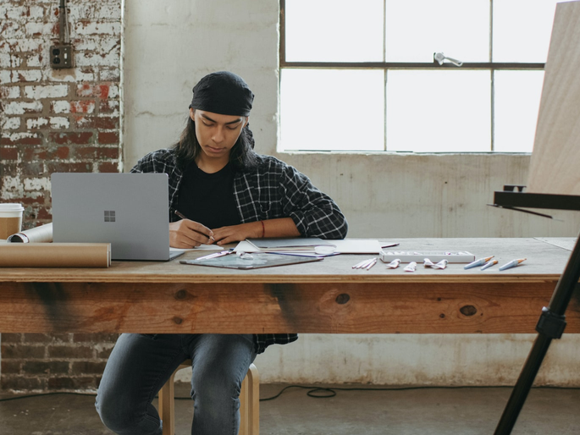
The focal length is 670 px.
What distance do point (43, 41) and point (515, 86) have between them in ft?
6.75

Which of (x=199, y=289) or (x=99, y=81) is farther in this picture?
(x=99, y=81)

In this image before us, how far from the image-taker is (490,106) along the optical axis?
123 inches

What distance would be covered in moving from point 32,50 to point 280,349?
5.41ft

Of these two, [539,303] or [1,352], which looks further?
[1,352]

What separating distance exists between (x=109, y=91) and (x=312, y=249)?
1.33m

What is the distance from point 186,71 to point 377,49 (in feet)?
2.82

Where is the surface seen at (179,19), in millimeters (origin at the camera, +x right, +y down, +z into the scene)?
(-474, -854, 2857)

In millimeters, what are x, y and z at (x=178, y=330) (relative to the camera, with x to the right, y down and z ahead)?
(-234, 237, 1385)

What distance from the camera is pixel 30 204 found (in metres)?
2.67

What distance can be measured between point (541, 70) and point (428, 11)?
1.85 ft

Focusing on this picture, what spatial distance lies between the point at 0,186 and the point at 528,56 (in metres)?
2.37

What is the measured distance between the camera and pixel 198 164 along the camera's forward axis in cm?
223

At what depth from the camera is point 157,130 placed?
2.88m

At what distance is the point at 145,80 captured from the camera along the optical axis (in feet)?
9.35

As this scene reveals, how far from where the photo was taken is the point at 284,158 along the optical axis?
298 cm

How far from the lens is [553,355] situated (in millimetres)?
3085

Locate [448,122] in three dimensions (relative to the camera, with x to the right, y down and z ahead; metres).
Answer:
(0.70, -0.43, 3.11)

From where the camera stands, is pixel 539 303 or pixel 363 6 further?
pixel 363 6

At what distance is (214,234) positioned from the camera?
1957mm

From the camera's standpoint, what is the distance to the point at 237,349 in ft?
5.42
